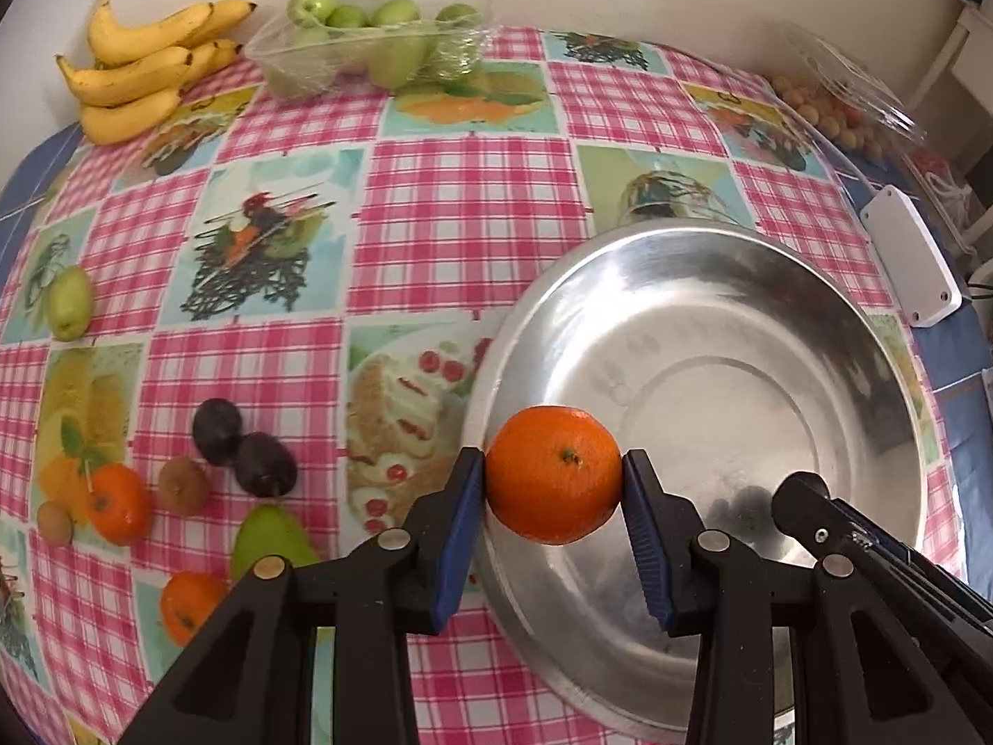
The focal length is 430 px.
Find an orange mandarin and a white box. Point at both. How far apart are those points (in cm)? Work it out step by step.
Orange mandarin: at (552, 473), depth: about 10.4 cm
White box: at (909, 261), depth: about 24.6 cm
Gap across the image: about 30.6 cm
Depth gap = 24.6 - 10.4 = 14.2 cm
Total distance = sqrt(gap across the image^2 + depth gap^2) = sqrt(30.6^2 + 14.2^2) = 33.7 cm
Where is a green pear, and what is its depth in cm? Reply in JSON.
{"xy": [270, 535], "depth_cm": 11.4}
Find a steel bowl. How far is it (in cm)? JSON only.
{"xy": [854, 344], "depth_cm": 19.7}
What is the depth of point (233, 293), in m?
0.18
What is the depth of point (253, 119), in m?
0.23
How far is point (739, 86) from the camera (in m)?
0.35
